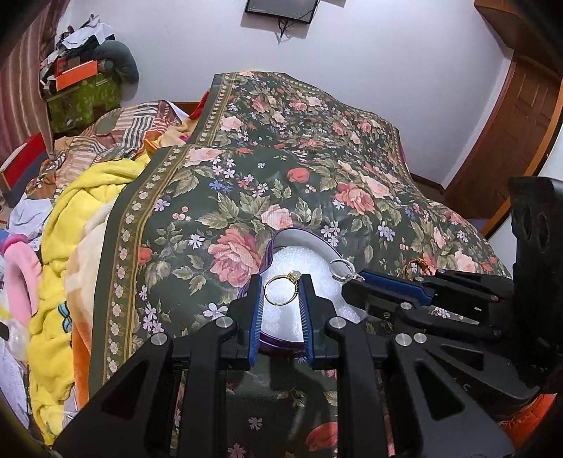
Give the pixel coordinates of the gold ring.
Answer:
[280, 291]

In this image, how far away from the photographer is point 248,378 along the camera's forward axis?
4.75 inches

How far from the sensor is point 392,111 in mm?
1385

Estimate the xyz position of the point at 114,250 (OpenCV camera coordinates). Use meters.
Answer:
(-0.169, 0.023, 0.169)

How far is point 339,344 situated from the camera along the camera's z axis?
0.226ft

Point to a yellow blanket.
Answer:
(70,218)

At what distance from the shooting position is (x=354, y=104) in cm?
135.8

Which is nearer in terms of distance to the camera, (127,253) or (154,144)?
(127,253)

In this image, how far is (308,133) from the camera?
0.548m

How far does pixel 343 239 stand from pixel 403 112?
1.744 m

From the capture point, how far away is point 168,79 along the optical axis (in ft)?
3.534

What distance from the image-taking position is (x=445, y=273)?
5.06 inches

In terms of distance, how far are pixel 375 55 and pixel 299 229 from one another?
1.599m

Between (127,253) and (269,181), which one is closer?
(127,253)

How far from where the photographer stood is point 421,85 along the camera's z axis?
116.7cm

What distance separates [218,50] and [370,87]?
42.81 inches

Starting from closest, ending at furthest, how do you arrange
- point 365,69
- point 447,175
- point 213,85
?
point 213,85 < point 365,69 < point 447,175

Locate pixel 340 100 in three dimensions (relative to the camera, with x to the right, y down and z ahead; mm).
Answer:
(423, -914, 1340)

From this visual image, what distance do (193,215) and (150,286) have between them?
0.081 m
